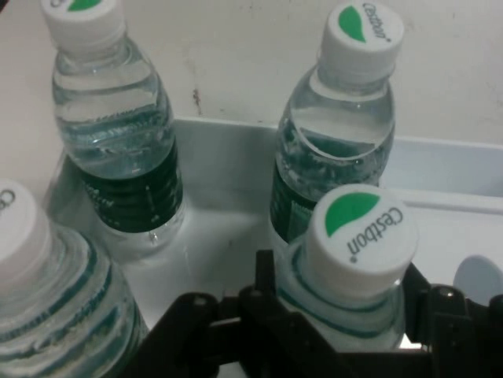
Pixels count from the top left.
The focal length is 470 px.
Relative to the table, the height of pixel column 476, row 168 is 6.5 cm.
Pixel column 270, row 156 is 5.1 cm above the table.
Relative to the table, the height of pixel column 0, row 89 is 0.0 cm.
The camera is 31.5 cm above the table.
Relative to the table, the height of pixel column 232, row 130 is 7.5 cm.
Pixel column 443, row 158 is 7.1 cm above the table.
